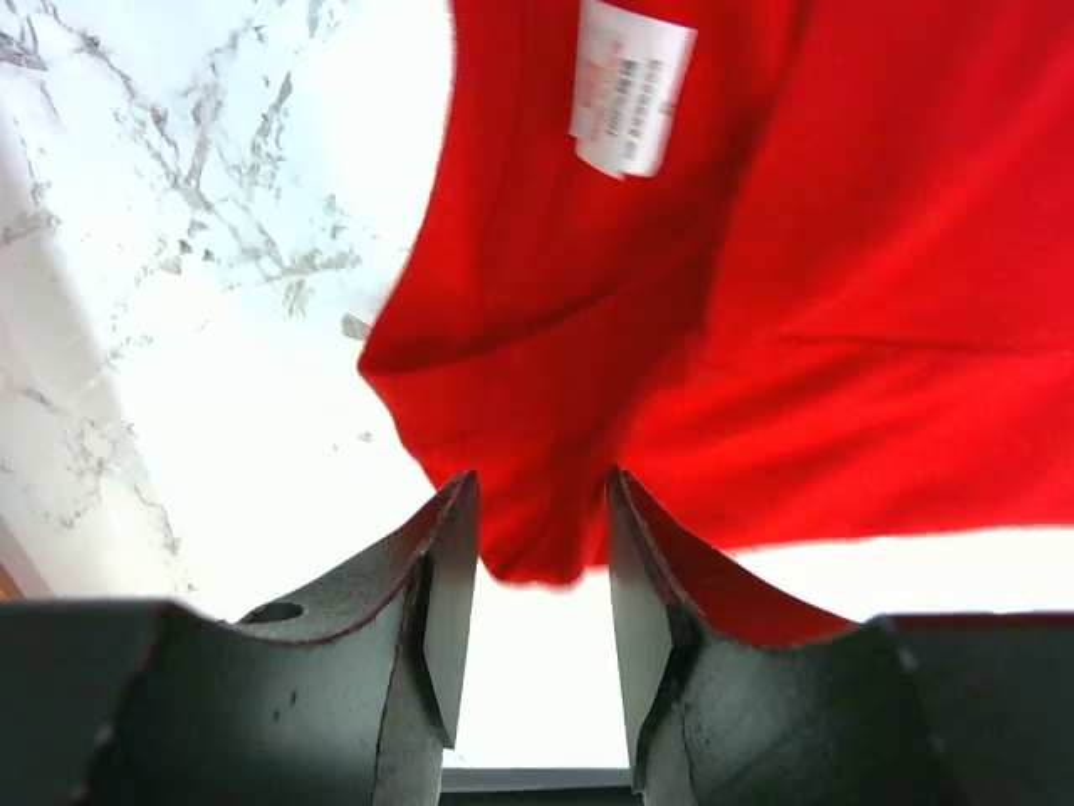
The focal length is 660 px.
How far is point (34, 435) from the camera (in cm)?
18.4
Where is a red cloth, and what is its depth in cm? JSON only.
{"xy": [808, 326], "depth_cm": 15.4}
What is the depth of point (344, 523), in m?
0.202
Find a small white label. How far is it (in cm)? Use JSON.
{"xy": [631, 54], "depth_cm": 12.1}
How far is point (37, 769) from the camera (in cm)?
2.9
